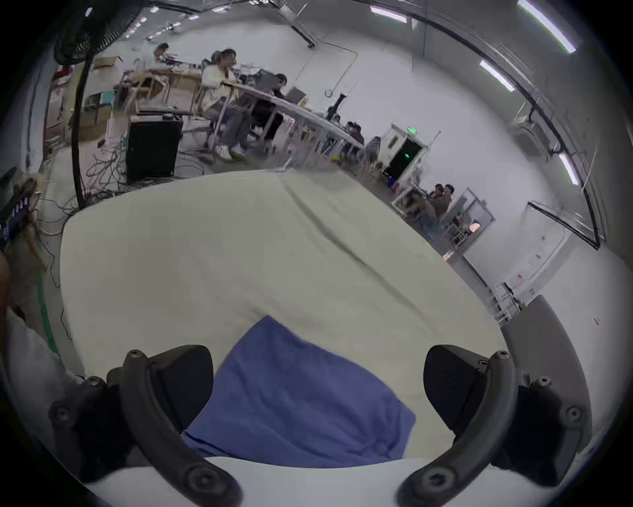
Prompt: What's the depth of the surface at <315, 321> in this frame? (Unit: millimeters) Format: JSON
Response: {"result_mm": 296}

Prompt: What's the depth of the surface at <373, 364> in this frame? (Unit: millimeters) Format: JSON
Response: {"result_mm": 285}

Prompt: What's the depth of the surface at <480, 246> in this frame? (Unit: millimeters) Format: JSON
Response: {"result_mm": 5545}

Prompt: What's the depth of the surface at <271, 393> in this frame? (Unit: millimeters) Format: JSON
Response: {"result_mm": 184}

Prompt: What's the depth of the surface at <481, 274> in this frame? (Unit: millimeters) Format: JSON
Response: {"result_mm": 5814}

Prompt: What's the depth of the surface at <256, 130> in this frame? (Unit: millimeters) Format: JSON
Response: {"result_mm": 2271}

